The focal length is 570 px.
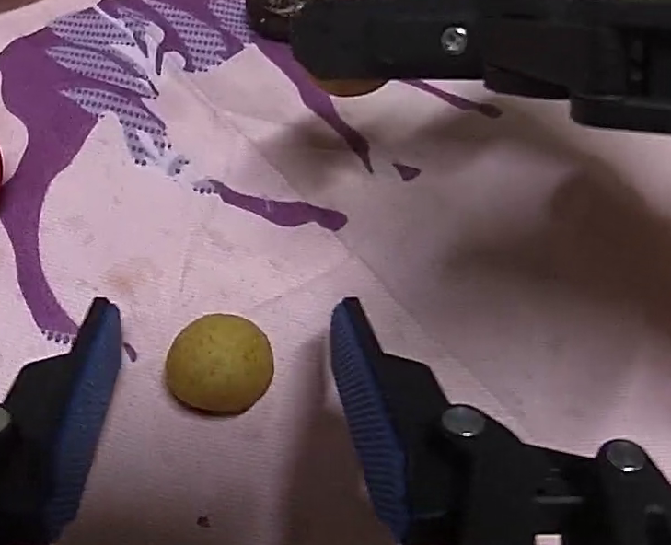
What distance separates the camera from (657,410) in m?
0.16

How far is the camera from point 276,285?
0.15m

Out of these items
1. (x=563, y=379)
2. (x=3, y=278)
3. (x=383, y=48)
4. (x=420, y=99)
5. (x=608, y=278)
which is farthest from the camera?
(x=420, y=99)

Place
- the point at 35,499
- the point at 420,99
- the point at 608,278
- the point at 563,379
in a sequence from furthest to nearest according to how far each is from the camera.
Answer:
the point at 420,99 > the point at 608,278 > the point at 563,379 > the point at 35,499

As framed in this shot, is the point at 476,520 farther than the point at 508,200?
No

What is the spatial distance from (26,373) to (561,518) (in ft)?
0.30

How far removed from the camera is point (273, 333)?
14.4cm

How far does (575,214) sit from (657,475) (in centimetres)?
13.7

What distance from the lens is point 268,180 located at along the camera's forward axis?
0.17 metres

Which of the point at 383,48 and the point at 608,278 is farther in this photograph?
the point at 608,278

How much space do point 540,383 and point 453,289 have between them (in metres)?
0.04

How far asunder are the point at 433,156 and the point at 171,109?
9.0 centimetres

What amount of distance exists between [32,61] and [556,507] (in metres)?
0.20

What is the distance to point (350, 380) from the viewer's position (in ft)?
0.37

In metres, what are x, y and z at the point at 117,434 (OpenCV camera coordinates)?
(-0.048, 0.039, 0.119)

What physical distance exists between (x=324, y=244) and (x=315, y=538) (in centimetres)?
8.1

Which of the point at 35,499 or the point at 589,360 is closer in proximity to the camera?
the point at 35,499

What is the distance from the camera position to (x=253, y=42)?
0.653ft

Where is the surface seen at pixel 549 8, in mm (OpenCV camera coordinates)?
(36, -40, 80)

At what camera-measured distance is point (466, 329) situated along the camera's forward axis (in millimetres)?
159

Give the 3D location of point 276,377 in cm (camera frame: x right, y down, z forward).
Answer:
(-1.4, 2.6, 13.8)

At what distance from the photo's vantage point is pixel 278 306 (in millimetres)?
149

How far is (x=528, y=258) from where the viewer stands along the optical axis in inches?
7.02
